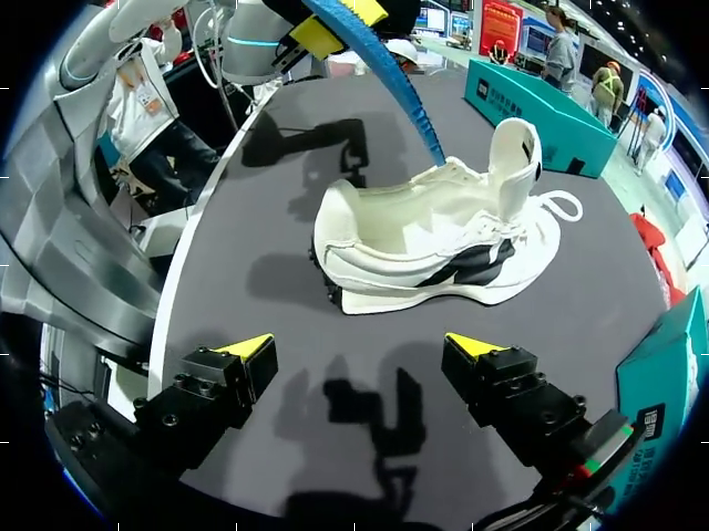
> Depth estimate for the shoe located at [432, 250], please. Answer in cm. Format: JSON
{"answer_cm": 15.9}
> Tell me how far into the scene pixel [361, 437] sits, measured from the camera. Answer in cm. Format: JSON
{"answer_cm": 16.6}
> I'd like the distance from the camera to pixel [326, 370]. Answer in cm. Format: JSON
{"answer_cm": 20.4}
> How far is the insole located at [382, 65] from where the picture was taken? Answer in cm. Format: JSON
{"answer_cm": 5.8}
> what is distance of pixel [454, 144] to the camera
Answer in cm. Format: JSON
{"answer_cm": 39.1}
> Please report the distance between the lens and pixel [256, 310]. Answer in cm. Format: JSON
{"answer_cm": 24.1}
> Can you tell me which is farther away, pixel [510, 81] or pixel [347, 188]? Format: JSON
{"answer": "pixel [510, 81]"}
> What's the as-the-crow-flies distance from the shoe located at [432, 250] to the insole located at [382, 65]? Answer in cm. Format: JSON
{"answer_cm": 12.5}
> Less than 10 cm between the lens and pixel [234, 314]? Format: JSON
{"answer": false}
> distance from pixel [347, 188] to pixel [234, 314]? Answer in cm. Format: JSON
{"answer_cm": 19.5}
